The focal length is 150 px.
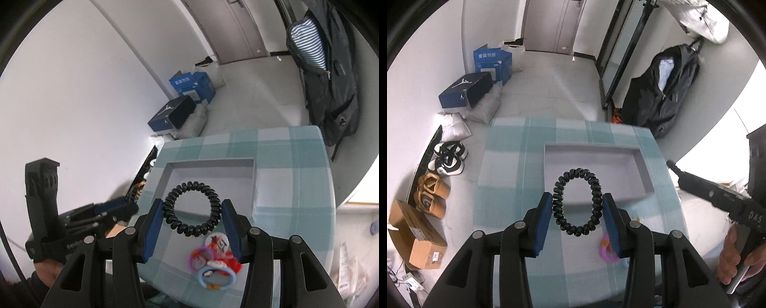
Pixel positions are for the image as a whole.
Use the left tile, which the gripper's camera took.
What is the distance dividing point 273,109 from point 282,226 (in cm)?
98.5

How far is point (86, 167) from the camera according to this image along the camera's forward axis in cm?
78.0

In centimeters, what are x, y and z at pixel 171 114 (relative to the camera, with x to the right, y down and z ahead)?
(-15.8, -35.1, 99.3)

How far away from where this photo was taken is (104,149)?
0.874m

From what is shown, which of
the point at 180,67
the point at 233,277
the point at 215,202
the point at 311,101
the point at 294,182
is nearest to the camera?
the point at 215,202

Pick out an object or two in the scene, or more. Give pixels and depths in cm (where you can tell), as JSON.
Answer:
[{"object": "black coil tie", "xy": [192, 209]}, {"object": "checked cloth", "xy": [296, 189], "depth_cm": 20.0}]

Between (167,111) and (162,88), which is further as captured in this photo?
(162,88)

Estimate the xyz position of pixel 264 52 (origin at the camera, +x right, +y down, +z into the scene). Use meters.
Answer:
(1.058, -1.686, 1.513)

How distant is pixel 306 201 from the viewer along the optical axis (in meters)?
0.179

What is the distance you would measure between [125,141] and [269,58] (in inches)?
85.21

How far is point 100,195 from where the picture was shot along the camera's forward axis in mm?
858

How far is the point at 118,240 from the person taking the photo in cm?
6.3

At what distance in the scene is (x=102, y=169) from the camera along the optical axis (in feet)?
2.875

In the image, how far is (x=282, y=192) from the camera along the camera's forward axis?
0.213 m

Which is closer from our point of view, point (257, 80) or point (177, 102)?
point (177, 102)

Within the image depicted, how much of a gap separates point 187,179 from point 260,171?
6.37 inches

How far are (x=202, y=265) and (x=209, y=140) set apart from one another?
28.8cm

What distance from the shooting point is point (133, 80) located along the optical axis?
97.4 cm
